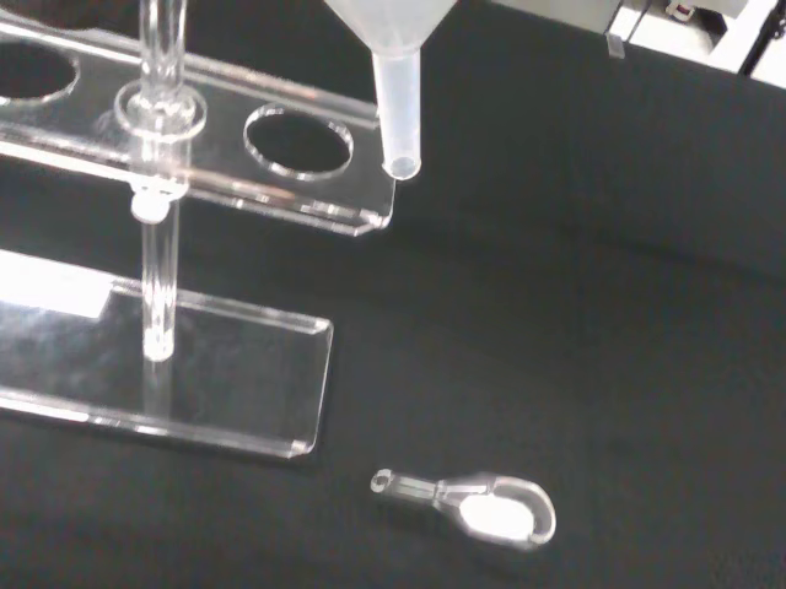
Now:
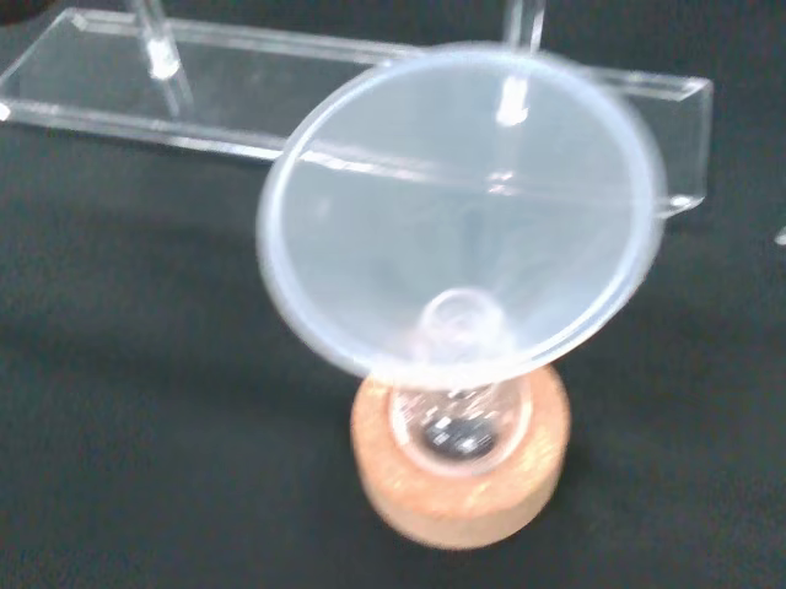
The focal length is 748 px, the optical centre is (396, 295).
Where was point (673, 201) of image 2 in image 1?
[292, 445]
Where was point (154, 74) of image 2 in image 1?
out of view
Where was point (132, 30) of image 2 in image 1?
out of view
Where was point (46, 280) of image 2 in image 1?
out of view
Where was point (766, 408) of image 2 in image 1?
out of view
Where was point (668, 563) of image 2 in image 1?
out of view
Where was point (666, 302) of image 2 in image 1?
[274, 552]
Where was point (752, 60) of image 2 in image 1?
[374, 296]
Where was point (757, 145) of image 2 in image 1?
[366, 385]
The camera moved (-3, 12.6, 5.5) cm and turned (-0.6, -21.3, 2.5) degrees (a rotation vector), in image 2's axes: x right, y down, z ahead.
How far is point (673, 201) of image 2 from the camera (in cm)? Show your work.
In image 1: (292, 445)
Lens distortion: small
Without the rotation = (292, 445) rotated by (0.6, 21.3, -2.5) degrees = (581, 438)
Parallax in y = 438 - 201 = 237 px
Pixels from centre = 438 - 295 = 143 px
Depth = (focal length · move down - pixels from centre · move ahead) / parallax = (748 · 12.6 - 143 · 5.5) / 237 = (9424.8 - 786.5) / 237 = 8638.3 / 237 = 36.4 cm
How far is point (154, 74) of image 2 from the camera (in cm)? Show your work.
In image 1: out of view, so can't triangulate
Depth ≈ 45.8 cm
